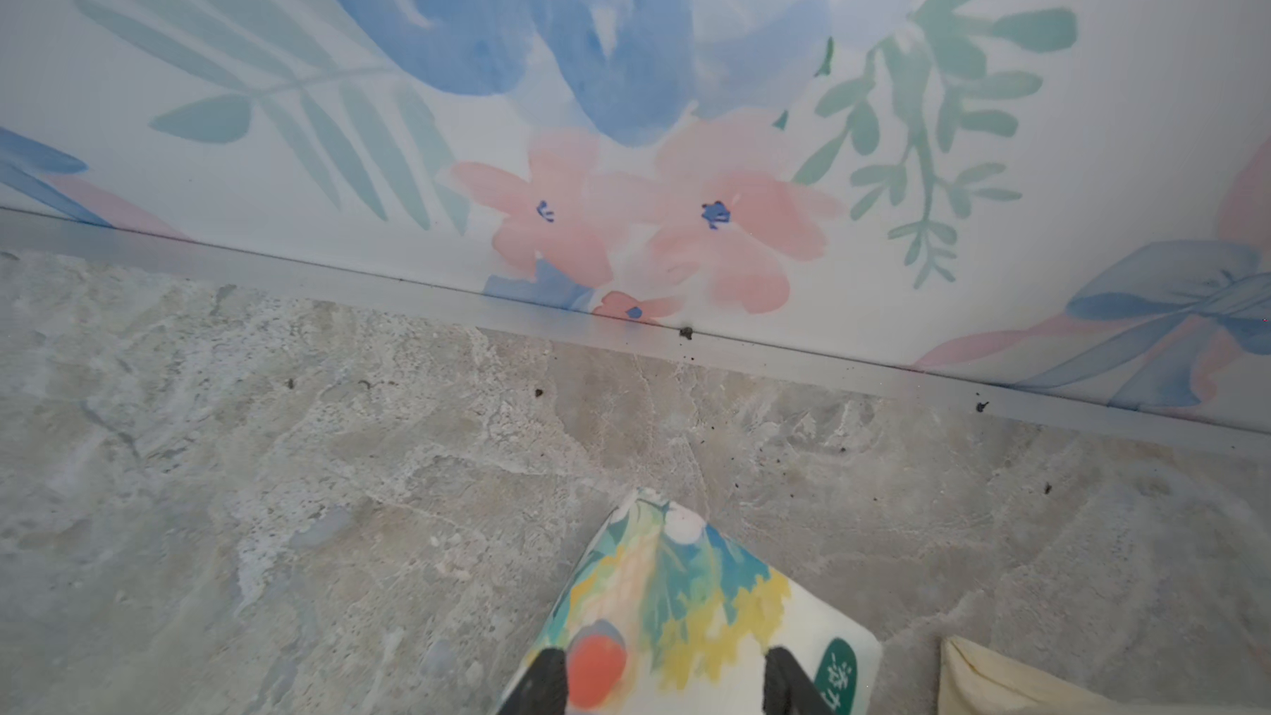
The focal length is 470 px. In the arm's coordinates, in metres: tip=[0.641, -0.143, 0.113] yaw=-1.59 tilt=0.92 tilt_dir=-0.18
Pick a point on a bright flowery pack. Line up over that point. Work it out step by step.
Bright flowery pack: at (682, 589)
Spot straight below the gripper: (645, 660)
Gap right in the image ≈ 0.010 m
Gap up in the image ≈ 0.016 m
Image right, in the arm's axes = (cos(yaw), sin(yaw)) = (cos(-1.59), sin(-1.59)) = (-0.019, -1.000)
Image up, in the arm's axes = (-sin(yaw), cos(yaw)) = (1.000, -0.019)
Move = gap right · image right + gap up · image up = 0.010 · (-0.019, -1.000) + 0.016 · (1.000, -0.019) = (0.016, -0.010) m
Goal = tip + move = (0.641, -0.143) + (0.016, -0.010) = (0.657, -0.153) m
Distance to move = √(0.016² + (-0.010)²) = 0.019 m
Lined up already (within 0.02 m)? 0.019 < 0.02, so yes
